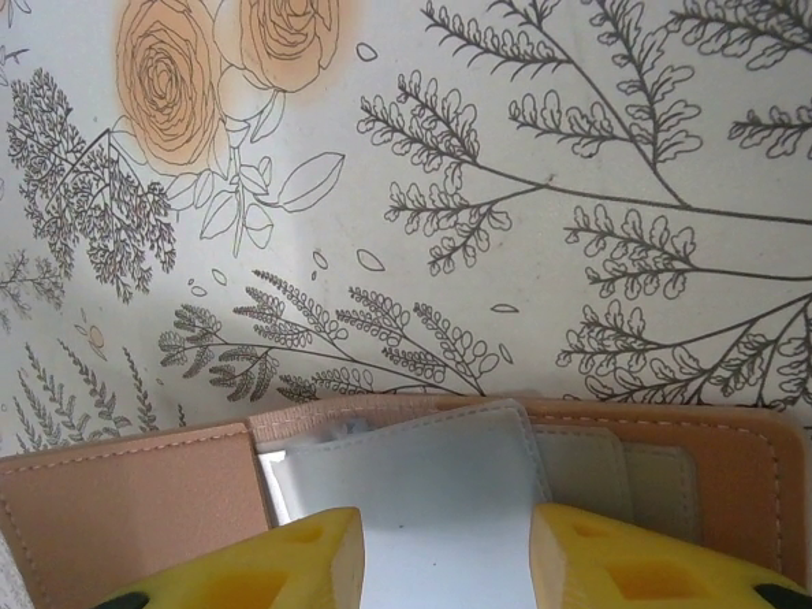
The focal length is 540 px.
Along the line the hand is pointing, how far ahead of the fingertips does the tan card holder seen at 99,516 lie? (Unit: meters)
Roughly 0.017 m.
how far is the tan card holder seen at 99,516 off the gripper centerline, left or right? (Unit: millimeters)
Looks like 75 mm left.
